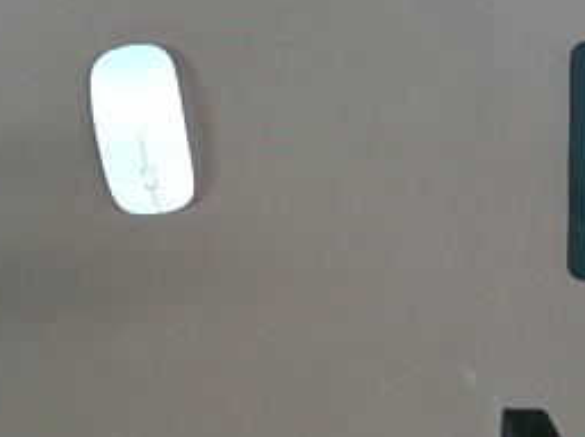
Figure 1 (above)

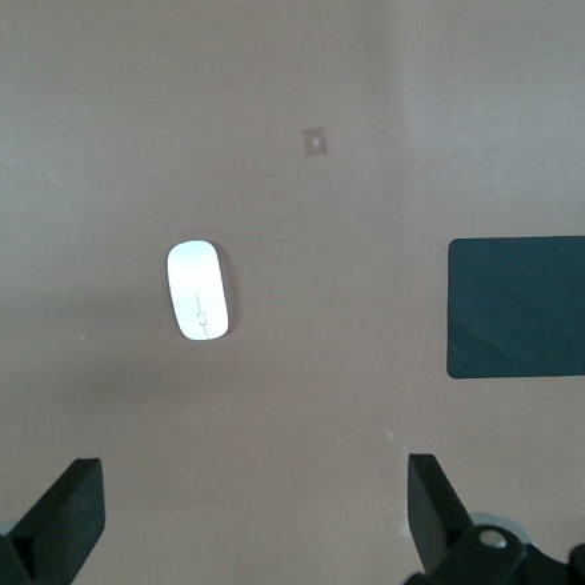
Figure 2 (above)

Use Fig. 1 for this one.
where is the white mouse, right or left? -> left
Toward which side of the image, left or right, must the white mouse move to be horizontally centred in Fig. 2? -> right
